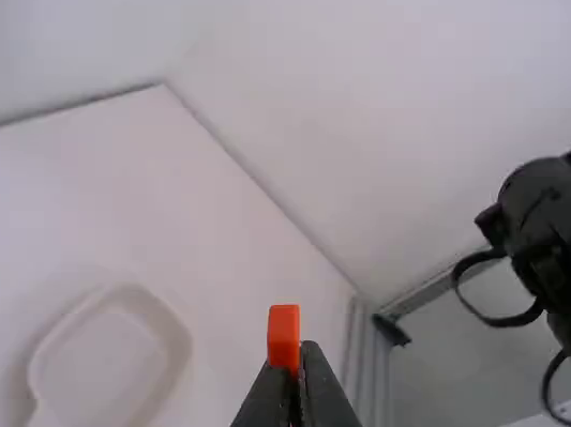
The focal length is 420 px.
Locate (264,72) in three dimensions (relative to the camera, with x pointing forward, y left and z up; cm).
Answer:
(90.8, 4.6, 30.6)

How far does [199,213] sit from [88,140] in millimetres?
224

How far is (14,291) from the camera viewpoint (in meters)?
0.45

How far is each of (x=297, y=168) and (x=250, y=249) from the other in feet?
0.81

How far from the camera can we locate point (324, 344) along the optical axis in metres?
0.82

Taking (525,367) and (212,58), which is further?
(525,367)

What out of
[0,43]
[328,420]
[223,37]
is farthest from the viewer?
[223,37]

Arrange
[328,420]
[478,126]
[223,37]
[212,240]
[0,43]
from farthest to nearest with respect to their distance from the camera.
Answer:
[223,37], [478,126], [212,240], [0,43], [328,420]

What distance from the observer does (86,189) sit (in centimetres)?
61.3

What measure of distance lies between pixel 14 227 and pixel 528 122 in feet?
2.87

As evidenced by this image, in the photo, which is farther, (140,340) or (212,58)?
(212,58)

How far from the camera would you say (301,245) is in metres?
1.00

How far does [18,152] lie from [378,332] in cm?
78.3

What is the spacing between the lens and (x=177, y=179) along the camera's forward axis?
79.6 centimetres

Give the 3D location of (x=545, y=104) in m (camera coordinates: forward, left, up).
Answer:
(0.782, -0.496, 0.208)

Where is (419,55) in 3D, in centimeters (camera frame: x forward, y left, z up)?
(81.0, -26.2, 31.0)

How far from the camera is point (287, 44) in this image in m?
0.87

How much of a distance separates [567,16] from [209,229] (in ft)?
2.43

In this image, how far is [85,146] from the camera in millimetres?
668

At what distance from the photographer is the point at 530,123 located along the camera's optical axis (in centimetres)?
80.3

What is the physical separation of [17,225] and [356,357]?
2.071 ft

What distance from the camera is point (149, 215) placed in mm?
678
